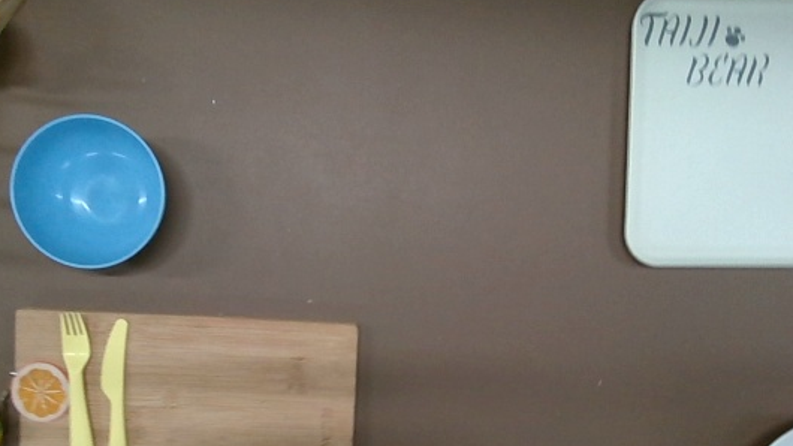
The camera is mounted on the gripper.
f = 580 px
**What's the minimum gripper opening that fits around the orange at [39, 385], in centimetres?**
5.5

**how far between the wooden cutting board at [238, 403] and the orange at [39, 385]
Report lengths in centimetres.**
19.1

